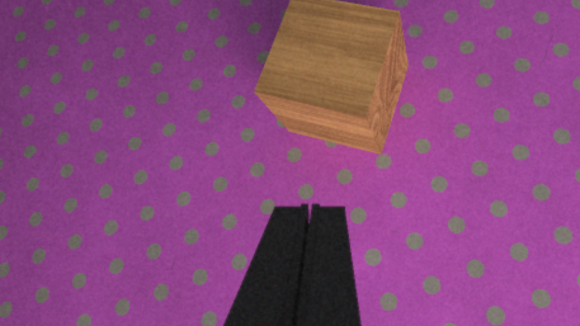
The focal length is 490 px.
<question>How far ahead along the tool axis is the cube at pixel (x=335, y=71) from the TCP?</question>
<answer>Something like 9.1 centimetres.</answer>
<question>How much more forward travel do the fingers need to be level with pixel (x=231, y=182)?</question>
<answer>Approximately 11.4 centimetres.</answer>
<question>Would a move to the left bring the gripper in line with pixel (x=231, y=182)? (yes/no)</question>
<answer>yes</answer>
